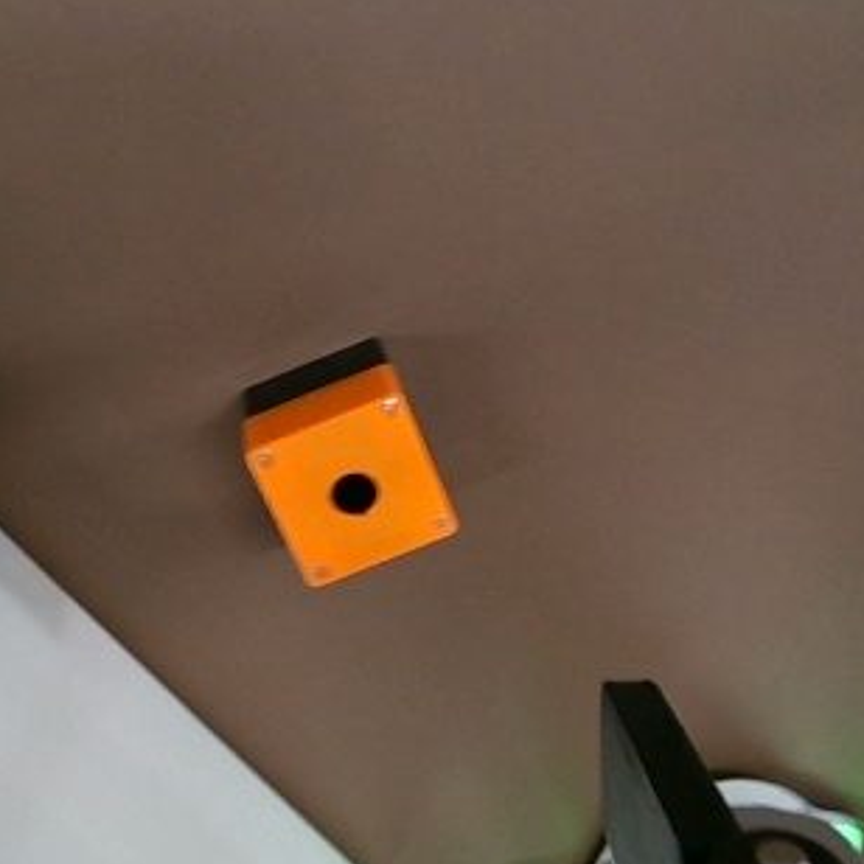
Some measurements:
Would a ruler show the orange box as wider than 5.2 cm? yep
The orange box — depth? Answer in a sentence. It's 47.7 cm away.
